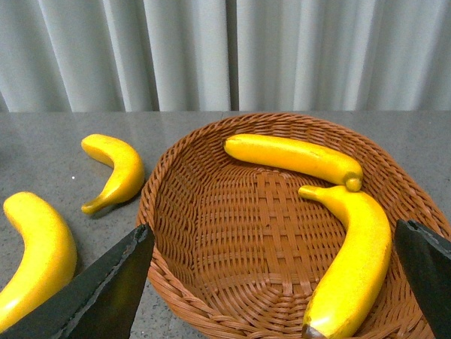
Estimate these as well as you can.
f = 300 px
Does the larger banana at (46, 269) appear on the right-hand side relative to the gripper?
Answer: No.
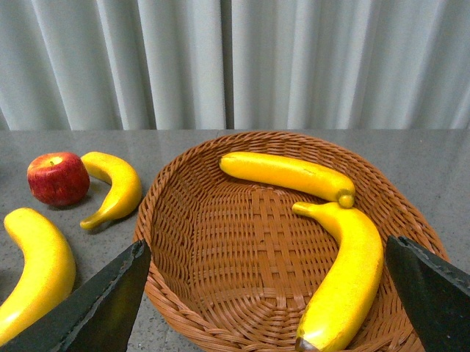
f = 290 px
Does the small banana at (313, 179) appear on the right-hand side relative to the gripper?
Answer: Yes.
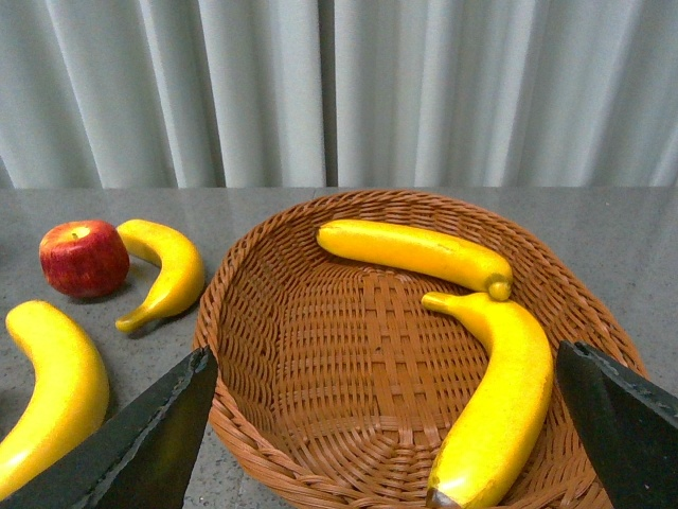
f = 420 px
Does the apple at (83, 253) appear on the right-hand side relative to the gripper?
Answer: No.
